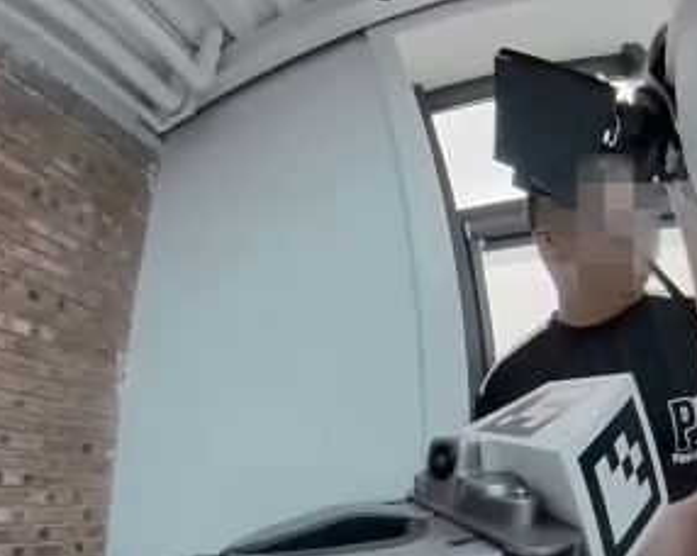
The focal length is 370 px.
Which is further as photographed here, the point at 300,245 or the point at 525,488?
the point at 300,245

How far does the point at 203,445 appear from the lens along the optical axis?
956 millimetres

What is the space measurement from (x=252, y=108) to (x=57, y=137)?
80.0 centimetres

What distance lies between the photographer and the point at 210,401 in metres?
1.014

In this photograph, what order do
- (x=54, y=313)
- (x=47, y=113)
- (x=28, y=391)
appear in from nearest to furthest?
(x=28, y=391) → (x=54, y=313) → (x=47, y=113)

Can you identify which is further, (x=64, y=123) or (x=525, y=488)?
(x=64, y=123)

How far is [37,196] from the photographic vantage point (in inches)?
39.10

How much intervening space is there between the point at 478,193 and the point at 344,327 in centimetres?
79.6

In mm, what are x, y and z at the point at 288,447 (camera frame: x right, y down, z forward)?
(-137, 434, 883)

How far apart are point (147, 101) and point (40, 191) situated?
619mm

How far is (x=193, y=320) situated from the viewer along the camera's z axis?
1.172m

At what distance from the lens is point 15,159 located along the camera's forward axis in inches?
36.86

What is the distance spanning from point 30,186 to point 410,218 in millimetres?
1213

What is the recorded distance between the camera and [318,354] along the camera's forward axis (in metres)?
0.975

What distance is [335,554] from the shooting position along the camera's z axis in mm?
105

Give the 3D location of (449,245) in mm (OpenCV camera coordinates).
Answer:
(251, -84, 980)

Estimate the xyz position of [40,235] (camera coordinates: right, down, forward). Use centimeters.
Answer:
(-99.2, -20.9, 97.3)

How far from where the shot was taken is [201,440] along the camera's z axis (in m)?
0.967

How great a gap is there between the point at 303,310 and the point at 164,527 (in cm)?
81.4

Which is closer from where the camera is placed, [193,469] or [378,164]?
[193,469]

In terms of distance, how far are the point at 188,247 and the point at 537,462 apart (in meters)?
1.392

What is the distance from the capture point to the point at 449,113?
1638 millimetres

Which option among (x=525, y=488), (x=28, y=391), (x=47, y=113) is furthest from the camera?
(x=47, y=113)
